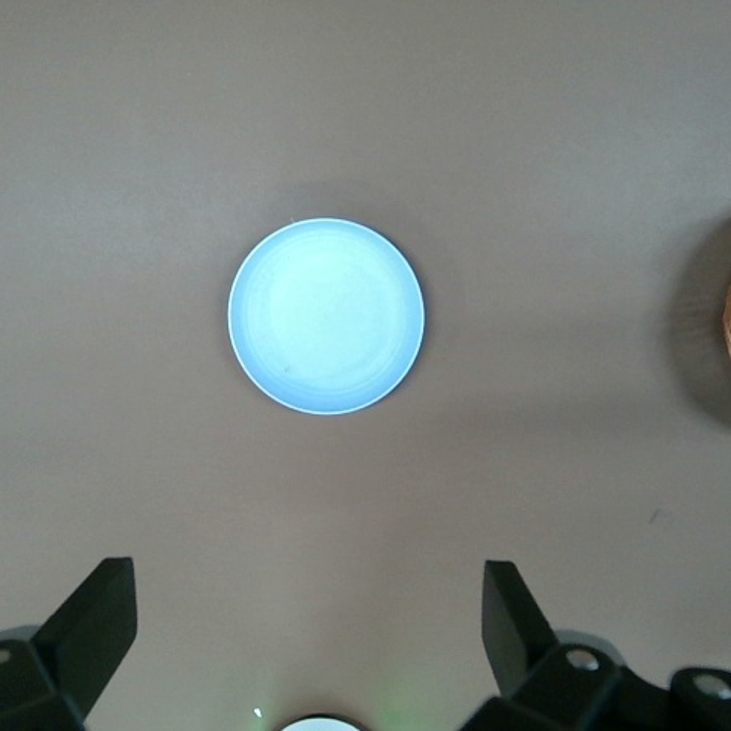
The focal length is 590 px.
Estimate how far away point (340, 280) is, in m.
0.603
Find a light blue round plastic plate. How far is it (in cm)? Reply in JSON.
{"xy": [326, 317], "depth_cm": 61.0}
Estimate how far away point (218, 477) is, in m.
0.654
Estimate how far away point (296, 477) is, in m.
0.650
